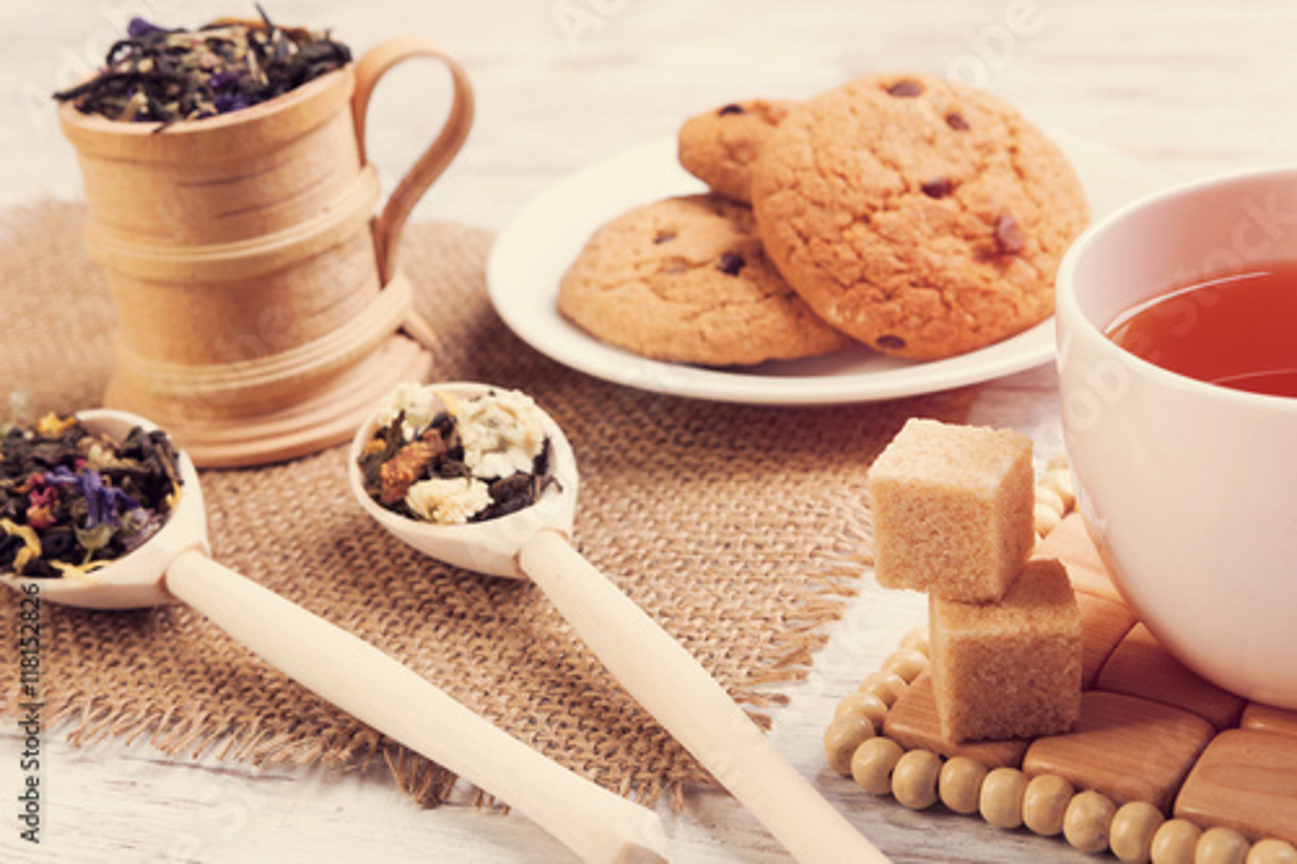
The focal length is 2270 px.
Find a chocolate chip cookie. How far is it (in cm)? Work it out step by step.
Location: (916, 214)
Endpoints: (753, 167), (1062, 255)
Span in pixels = sqrt((1062 - 753)**2 + (255 - 167)**2) = 321 px
Physical span ~ 6.9 cm
Distance = focal length * physical span / span in pixels = 2270 * 6.9 / 321 = 48.8 cm
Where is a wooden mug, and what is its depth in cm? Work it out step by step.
Location: (258, 245)
Endpoints: (112, 385), (455, 63)
Span in pixels = sqrt((455 - 112)**2 + (385 - 63)**2) = 470 px
Physical span ~ 10.3 cm
Distance = focal length * physical span / span in pixels = 2270 * 10.3 / 470 = 49.7 cm
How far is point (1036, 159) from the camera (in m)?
0.50
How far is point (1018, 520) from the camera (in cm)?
38.9
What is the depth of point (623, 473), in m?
0.49
